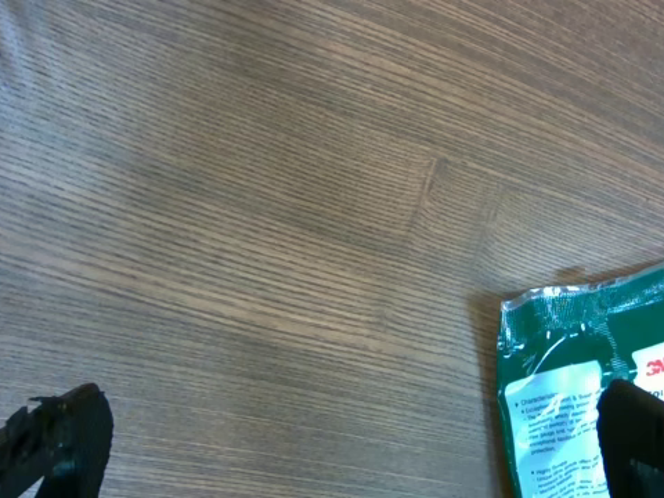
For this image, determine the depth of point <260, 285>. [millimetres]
Roughly 193 millimetres.

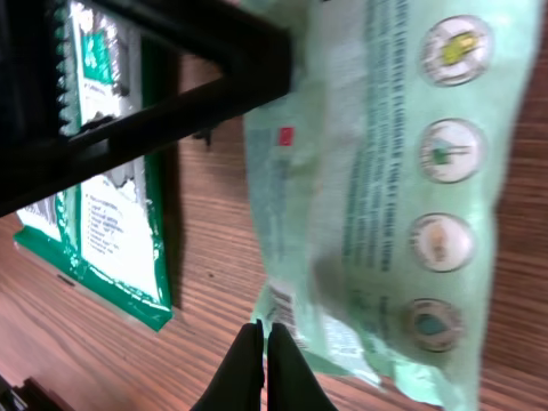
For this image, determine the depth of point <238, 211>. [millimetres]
Roughly 154 millimetres.

